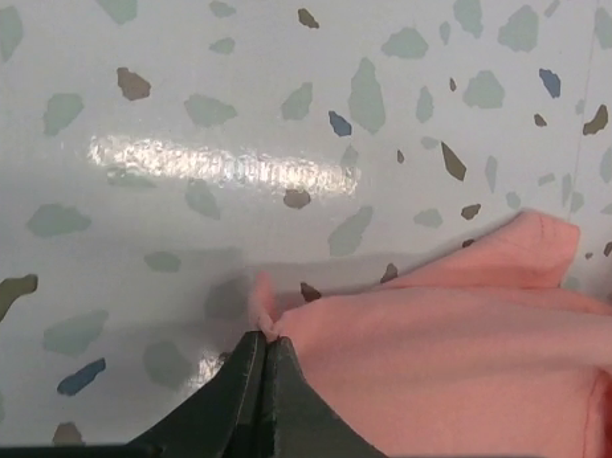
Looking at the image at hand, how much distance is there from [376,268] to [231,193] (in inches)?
2.55

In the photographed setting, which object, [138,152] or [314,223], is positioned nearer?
[138,152]

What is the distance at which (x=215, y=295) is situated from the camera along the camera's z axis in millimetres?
175

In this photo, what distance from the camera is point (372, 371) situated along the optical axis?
0.620 feet

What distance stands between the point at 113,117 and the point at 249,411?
0.357 ft

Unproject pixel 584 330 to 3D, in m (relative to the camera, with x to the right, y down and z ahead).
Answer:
(0.115, 0.042, 0.211)

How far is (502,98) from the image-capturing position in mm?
223

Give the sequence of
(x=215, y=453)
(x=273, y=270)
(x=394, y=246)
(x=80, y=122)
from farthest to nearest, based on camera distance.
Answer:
(x=394, y=246)
(x=273, y=270)
(x=80, y=122)
(x=215, y=453)

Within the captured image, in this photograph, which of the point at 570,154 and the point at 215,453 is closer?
the point at 215,453

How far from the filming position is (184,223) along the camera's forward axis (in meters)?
0.17

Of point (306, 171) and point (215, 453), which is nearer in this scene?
point (215, 453)

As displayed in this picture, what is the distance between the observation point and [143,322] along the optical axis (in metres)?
0.17

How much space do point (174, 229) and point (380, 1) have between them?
11.3 cm

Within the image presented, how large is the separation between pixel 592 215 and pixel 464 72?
0.10 m

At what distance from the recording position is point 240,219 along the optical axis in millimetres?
178

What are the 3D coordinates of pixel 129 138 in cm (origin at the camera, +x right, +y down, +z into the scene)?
(-5.5, -2.8, 16.2)

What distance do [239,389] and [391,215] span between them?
0.12m

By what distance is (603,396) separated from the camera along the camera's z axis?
23.8cm

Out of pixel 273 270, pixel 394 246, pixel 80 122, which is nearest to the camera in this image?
pixel 80 122

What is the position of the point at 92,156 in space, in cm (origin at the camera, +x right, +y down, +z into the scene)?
(-6.5, -2.2, 15.7)

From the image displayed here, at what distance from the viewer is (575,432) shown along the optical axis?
9.38 inches

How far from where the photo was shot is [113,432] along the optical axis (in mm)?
163

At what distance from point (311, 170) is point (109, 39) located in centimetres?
7.8
